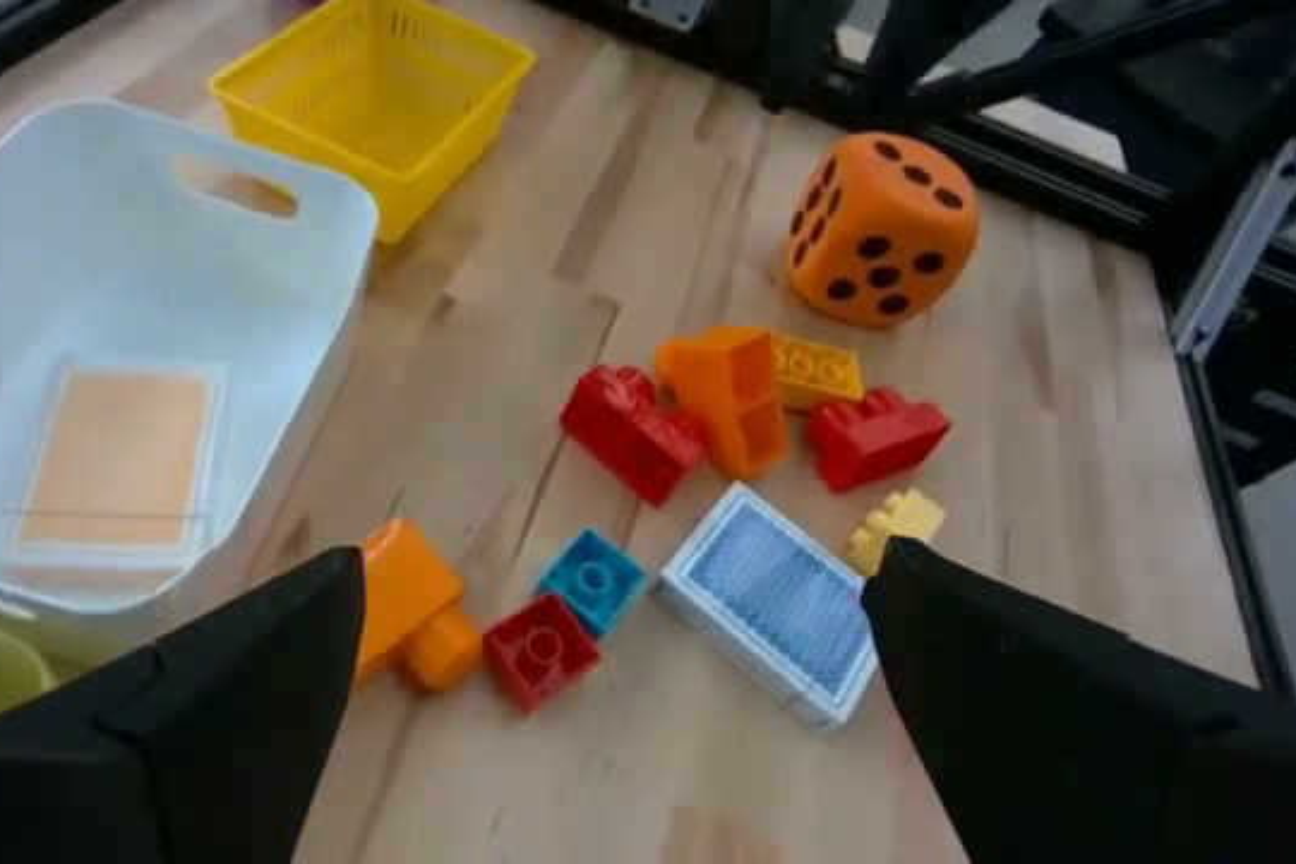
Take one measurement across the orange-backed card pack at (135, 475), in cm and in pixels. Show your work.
Real size ≈ 6.3 cm
Opposite edges: (29, 464), (208, 483)
Size in the image = √((208 - 29)² + (483 - 464)²) = 180 px
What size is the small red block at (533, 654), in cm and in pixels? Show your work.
Real size ≈ 3.6 cm
Opposite edges: (497, 678), (579, 624)
Size in the image = √((579 - 497)² + (678 - 624)²) = 98 px
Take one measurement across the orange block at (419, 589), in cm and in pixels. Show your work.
Real size ≈ 5.1 cm
Opposite edges: (417, 677), (421, 533)
Size in the image = √((421 - 417)² + (677 - 533)²) = 144 px
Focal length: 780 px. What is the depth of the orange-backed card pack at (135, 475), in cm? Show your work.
Distance from the camera = focal length × real size / size in the image = 780 × 6.3 / 180 = 27.3 cm
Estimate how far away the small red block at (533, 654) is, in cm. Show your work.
Distance from the camera = focal length × real size / size in the image = 780 × 3.6 / 98 = 28.7 cm
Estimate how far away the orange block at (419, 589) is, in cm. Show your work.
Distance from the camera = focal length × real size / size in the image = 780 × 5.1 / 144 = 27.6 cm
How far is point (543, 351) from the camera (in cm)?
39.5
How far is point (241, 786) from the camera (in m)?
0.073
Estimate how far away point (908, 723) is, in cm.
9.6
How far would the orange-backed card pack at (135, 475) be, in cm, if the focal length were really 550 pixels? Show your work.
Distance from the camera = focal length × real size / size in the image = 550 × 6.3 / 180 = 19.2 cm
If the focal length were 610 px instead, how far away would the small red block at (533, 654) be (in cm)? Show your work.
Distance from the camera = focal length × real size / size in the image = 610 × 3.6 / 98 = 22.4 cm
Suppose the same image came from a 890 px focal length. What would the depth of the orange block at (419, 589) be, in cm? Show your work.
Distance from the camera = focal length × real size / size in the image = 890 × 5.1 / 144 = 31.5 cm
